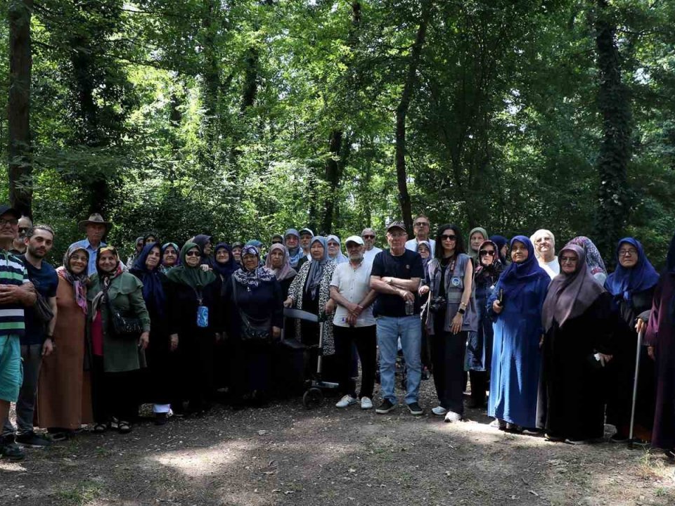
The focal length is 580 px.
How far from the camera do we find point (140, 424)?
632 centimetres

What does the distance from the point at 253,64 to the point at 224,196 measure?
7.76 metres

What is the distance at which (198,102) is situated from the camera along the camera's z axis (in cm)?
1637

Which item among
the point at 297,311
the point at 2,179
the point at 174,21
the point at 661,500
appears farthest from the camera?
the point at 2,179

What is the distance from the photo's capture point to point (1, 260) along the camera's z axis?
468 cm

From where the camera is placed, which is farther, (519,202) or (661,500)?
(519,202)

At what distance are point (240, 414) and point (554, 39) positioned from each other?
1386 cm

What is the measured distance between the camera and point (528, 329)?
5.62m

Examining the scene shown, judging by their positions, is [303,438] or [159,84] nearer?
[303,438]

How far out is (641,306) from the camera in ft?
17.7

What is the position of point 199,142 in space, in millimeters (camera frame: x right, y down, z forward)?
(-3436, -2758, 14565)

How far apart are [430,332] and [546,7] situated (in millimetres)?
9151

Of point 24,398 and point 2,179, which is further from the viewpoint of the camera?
point 2,179

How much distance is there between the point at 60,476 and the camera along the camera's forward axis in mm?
4643

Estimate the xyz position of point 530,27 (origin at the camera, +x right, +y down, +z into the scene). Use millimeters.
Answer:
(4334, -5074, 12993)

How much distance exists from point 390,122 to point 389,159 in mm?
5607

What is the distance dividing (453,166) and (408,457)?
10.3 meters

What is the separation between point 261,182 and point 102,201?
364cm

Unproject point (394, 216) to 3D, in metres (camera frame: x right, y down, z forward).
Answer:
(2.25, -1.44, 23.10)

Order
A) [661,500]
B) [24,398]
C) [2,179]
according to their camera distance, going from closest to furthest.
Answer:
[661,500]
[24,398]
[2,179]

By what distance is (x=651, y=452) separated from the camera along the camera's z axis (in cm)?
501

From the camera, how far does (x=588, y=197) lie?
623 inches

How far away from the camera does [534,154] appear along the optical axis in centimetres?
1699
